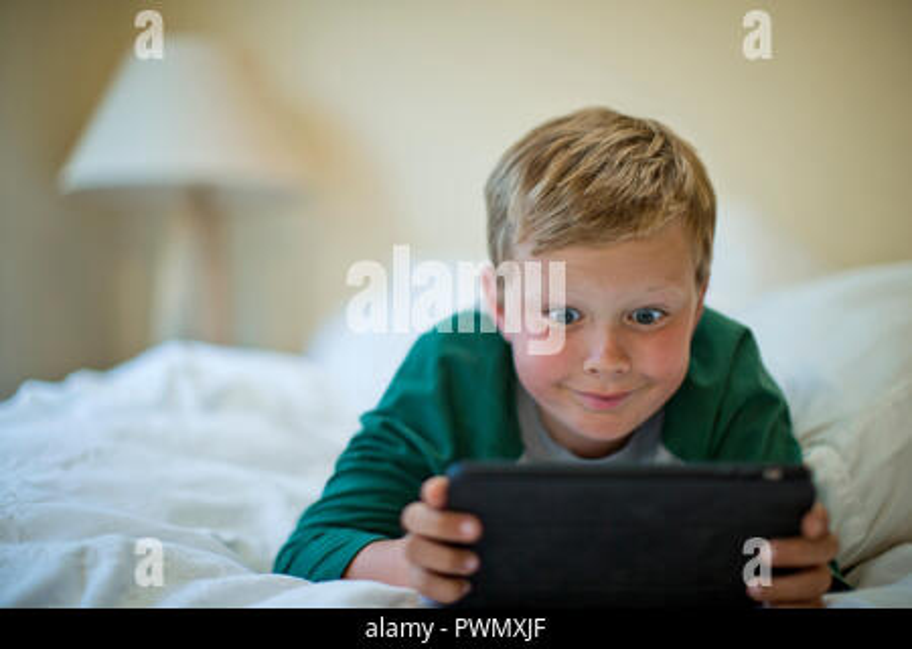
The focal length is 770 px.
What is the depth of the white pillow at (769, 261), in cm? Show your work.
Opposite edges: (729, 197), (729, 312)
Real span ≈ 13.3 cm
Span in the image = 312 - 197 = 115 px
Depth = focal length · real span / span in the image = 770 · 13.3 / 115 = 89.1 cm
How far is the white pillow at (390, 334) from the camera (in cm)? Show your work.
Opposite edges: (339, 399), (481, 261)
Real span ≈ 26.5 cm
Span in the image = √((481 - 339)² + (399 - 261)²) = 198 px
Depth = focal length · real span / span in the image = 770 · 26.5 / 198 = 103.1 cm
